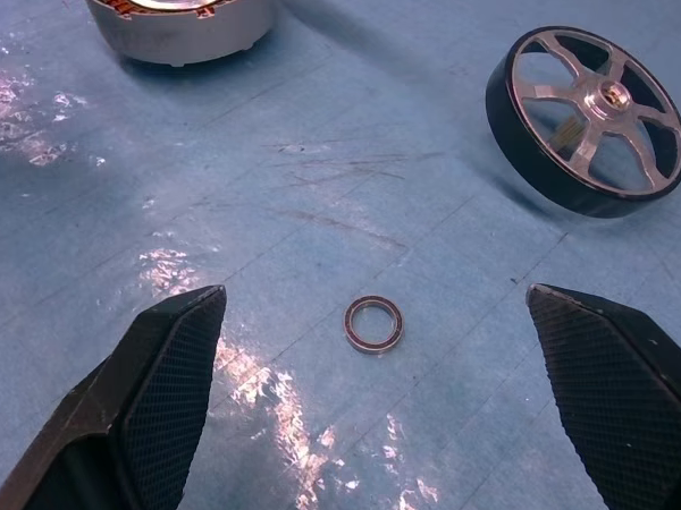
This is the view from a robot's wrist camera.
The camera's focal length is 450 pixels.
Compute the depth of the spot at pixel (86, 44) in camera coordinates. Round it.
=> 9 inches
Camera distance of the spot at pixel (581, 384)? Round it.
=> 3 inches
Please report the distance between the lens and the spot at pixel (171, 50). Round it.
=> 8 inches
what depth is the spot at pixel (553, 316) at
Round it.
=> 4 inches
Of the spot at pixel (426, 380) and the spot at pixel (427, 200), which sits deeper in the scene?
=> the spot at pixel (427, 200)
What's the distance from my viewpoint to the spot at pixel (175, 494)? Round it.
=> 3 inches
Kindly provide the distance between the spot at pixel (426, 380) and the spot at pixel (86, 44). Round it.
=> 10 inches
